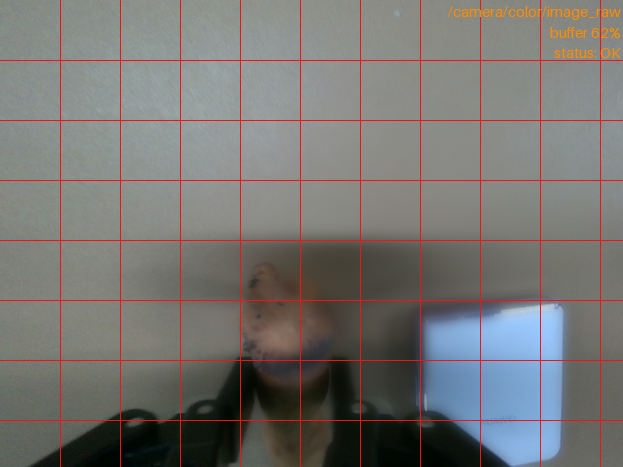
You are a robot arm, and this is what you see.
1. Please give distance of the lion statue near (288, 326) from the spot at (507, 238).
Roughly 13 cm
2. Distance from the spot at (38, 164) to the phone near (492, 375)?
Roughly 24 cm
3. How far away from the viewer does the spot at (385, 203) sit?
Roughly 19 cm
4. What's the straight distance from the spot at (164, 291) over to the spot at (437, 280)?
Roughly 14 cm
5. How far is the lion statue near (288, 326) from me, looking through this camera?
Roughly 13 cm
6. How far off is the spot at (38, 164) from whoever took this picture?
Roughly 17 cm
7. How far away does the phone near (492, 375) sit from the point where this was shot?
Roughly 19 cm
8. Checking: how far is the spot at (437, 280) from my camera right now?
Roughly 20 cm
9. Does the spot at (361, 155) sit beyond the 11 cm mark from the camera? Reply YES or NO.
YES
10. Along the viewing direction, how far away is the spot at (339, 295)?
Roughly 19 cm
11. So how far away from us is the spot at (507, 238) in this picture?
Roughly 19 cm
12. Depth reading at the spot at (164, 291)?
Roughly 19 cm
